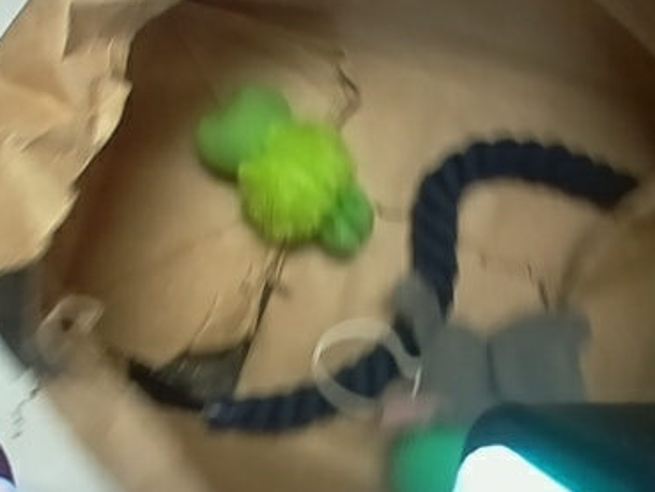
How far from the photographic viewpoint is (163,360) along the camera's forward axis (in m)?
0.237

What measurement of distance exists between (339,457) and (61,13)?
0.190m

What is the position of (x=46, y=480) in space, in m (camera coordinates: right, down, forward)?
(-0.124, 0.106, 0.241)

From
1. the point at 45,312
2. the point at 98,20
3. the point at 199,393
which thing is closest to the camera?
the point at 45,312

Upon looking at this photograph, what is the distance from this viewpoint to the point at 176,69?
0.253 m

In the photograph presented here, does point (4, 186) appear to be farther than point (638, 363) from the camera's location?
No

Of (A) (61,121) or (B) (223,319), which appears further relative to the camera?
(B) (223,319)

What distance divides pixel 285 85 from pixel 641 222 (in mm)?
155

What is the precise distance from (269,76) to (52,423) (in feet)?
0.599

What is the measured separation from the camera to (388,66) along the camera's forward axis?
0.861 ft

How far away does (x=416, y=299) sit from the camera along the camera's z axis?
0.226 metres

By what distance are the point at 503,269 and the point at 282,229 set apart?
0.319 feet

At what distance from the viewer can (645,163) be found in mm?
260

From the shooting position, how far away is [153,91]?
0.251 meters

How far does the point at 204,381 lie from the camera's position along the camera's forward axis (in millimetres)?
237

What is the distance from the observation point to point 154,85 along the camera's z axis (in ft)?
0.825

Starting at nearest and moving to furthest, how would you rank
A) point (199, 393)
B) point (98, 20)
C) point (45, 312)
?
point (45, 312), point (98, 20), point (199, 393)

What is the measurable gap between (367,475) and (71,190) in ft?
0.537

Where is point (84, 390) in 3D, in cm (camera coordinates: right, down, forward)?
(-5.4, 3.3, 12.4)

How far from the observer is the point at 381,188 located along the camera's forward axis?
0.835 feet

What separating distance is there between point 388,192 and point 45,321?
0.537 ft

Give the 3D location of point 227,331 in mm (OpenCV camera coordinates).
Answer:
(-40, 36, 239)

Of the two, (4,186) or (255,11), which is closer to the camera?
(4,186)
